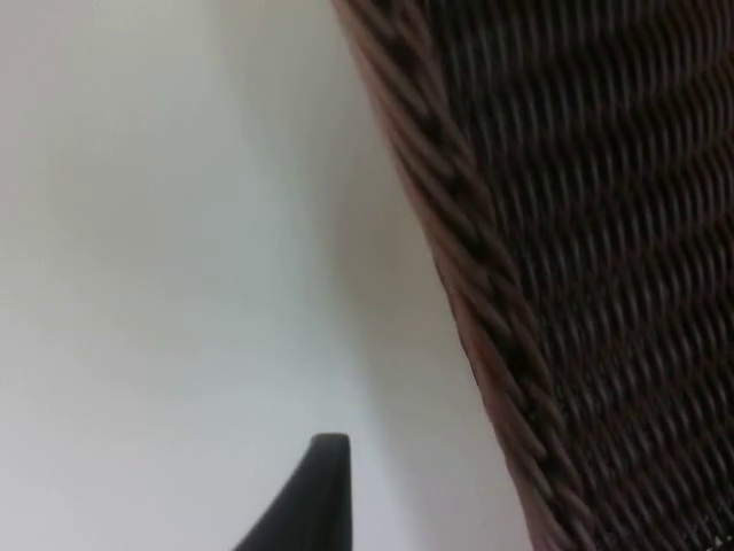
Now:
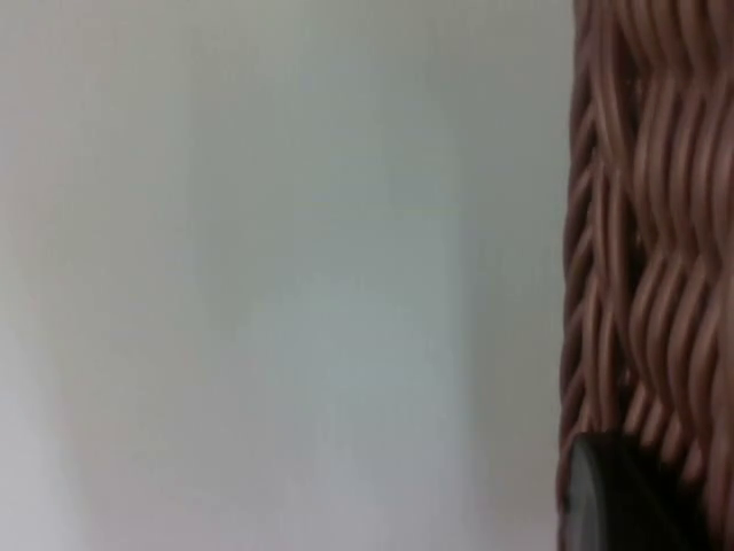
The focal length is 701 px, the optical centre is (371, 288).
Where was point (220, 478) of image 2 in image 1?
out of view
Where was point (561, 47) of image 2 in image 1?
out of view
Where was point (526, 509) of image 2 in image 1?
out of view
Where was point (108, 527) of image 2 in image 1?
out of view
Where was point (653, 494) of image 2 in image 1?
on the gripper
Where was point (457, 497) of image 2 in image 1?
out of view
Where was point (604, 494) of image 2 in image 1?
on the gripper
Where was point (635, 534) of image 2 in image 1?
on the gripper
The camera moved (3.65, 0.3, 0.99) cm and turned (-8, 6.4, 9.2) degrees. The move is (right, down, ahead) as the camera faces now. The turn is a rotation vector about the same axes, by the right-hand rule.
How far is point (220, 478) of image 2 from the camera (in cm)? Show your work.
Match in image 1: out of view, so can't triangulate
Depth by eye ≈ 23.3 cm
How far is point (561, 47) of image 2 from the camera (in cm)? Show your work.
Match in image 1: out of view, so can't triangulate
Depth by eye ≈ 27.4 cm
